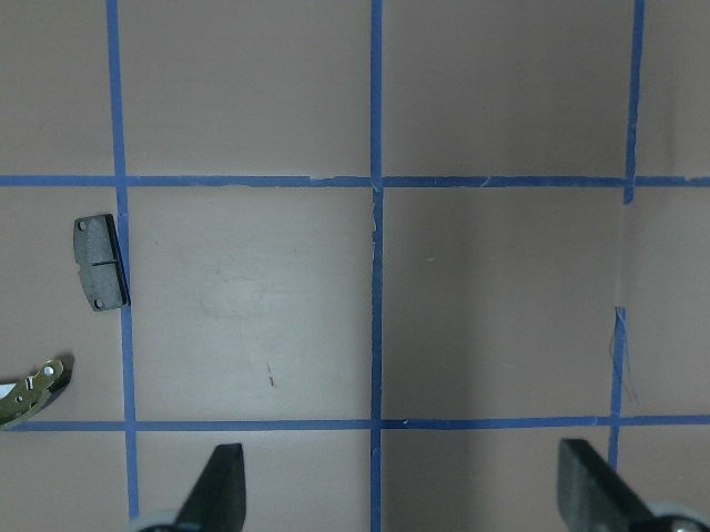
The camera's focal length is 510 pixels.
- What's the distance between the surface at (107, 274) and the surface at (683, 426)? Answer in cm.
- My estimate is 58.8 cm.
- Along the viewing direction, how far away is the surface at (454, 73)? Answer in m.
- Estimated at 0.478 m.
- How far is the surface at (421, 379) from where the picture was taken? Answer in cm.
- 50.8 cm or so.
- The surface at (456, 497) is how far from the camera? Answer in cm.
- 52.3 cm.
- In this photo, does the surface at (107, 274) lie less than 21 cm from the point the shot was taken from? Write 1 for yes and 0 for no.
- 0
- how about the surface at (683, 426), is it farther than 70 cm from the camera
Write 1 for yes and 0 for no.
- 0
